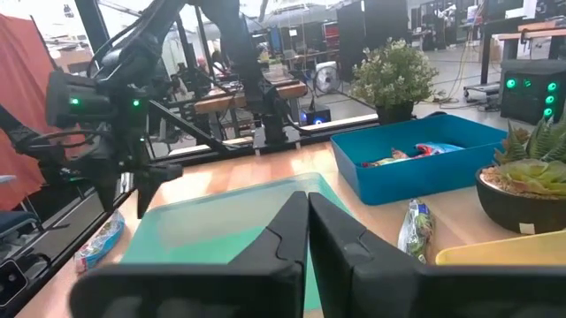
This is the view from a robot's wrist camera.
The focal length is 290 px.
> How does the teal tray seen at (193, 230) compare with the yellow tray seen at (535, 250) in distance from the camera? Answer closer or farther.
farther
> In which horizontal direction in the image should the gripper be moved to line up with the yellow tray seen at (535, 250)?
right
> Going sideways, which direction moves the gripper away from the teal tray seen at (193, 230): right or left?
right
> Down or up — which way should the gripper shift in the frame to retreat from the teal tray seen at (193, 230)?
up
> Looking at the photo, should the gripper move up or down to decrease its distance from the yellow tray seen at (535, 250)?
down
